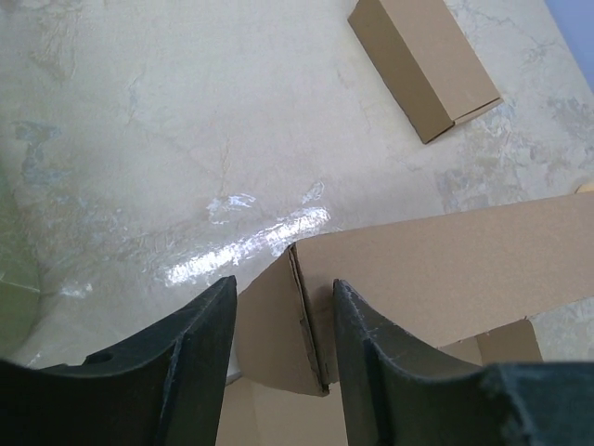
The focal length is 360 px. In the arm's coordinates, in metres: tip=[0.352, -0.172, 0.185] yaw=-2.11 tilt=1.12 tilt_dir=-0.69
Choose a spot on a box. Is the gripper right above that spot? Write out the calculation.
Box: pixel (413, 41)
Where the gripper would land: (255, 294)
Error right in the picture ≈ 0.177 m
Error up in the picture ≈ 0.280 m
Picture right, in the arm's axes = (cos(yaw), sin(yaw)) = (cos(-2.11), sin(-2.11)) = (-0.513, -0.858)
Picture up, in the arm's axes = (-sin(yaw), cos(yaw)) = (0.858, -0.513)
Move = error right * picture right + error up * picture up = 0.177 * (-0.513, -0.858) + 0.280 * (0.858, -0.513) = (0.149, -0.296) m
Goal = tip + move = (0.352, -0.172) + (0.149, -0.296) = (0.501, -0.468) m
Distance to move = sqrt(0.149^2 + (-0.296)^2) = 0.331 m
Lined up (within 0.02 m)? 0.331 >= 0.02, so no
